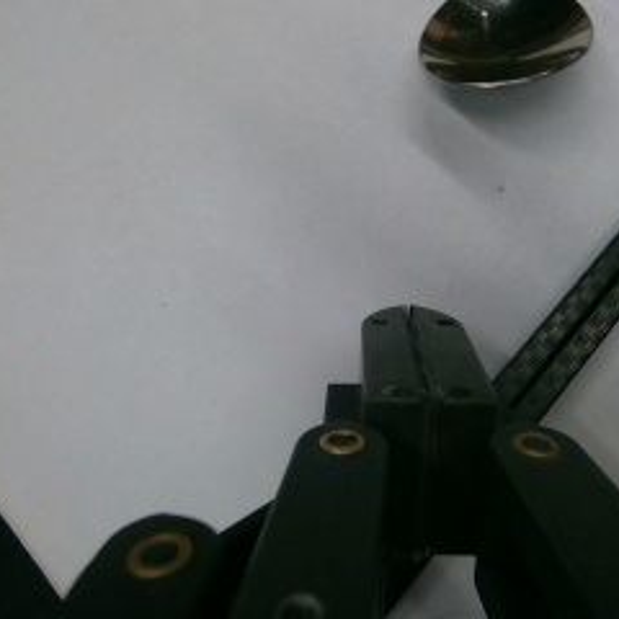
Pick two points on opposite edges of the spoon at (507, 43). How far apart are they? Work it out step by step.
True size ≈ 3.4 cm
Edge pixels: (421, 43), (589, 43)
Size in the image = 589 - 421 = 168 px
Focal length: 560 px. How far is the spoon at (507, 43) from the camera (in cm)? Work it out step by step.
Distance from the camera = focal length · true size / size in the image = 560 · 3.4 / 168 = 11.3 cm
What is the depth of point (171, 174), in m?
0.13
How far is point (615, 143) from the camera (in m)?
0.12
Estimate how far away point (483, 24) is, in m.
0.11
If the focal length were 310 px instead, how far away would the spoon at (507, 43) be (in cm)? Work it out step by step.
Distance from the camera = focal length · true size / size in the image = 310 · 3.4 / 168 = 6.3 cm
